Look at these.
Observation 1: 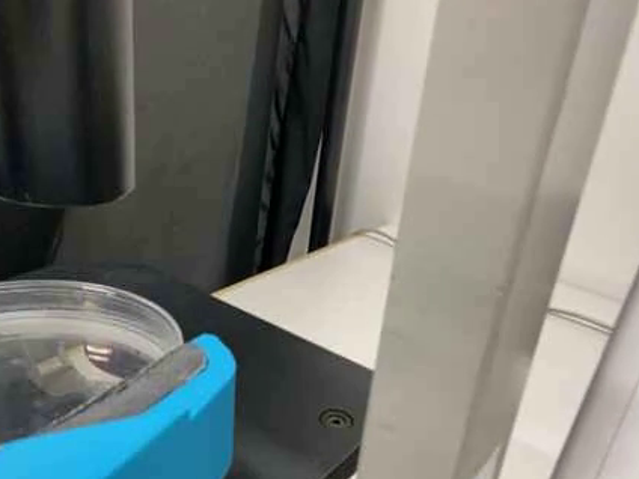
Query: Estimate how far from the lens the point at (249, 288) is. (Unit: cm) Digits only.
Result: 74.0
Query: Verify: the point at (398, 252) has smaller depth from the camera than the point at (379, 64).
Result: Yes
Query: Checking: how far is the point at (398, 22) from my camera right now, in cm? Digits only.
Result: 87.1
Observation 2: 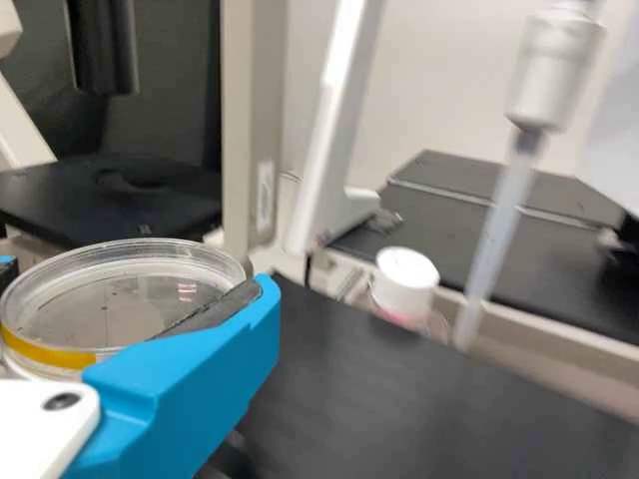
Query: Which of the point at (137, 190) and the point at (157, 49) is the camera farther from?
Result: point at (157, 49)
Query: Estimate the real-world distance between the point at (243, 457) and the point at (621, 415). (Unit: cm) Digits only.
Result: 19.0
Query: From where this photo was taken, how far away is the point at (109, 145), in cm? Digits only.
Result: 93.1
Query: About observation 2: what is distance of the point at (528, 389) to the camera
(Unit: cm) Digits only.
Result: 23.8
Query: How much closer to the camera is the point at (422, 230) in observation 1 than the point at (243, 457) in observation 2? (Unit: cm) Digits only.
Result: 5.9
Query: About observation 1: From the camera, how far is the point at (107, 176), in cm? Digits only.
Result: 19.8
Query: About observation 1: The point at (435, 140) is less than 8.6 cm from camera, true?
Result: No
